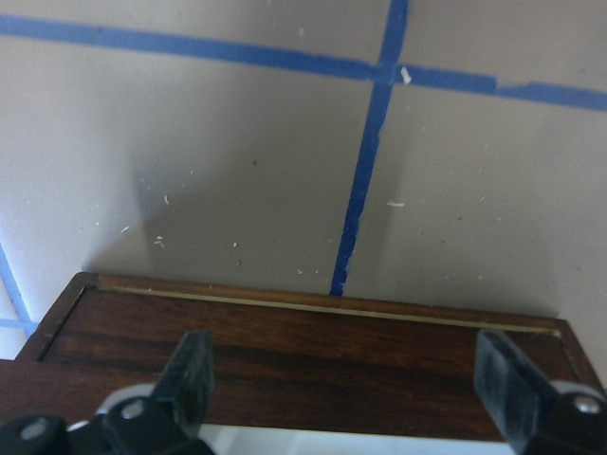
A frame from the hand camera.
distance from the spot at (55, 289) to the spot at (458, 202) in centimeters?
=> 29.1 centimeters
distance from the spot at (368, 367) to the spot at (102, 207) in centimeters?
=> 19.3 centimeters
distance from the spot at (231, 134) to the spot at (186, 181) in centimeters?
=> 4.4 centimeters
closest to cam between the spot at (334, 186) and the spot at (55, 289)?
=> the spot at (334, 186)
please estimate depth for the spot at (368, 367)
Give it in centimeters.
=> 27.1 centimeters
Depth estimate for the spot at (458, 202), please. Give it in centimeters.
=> 26.3 centimeters
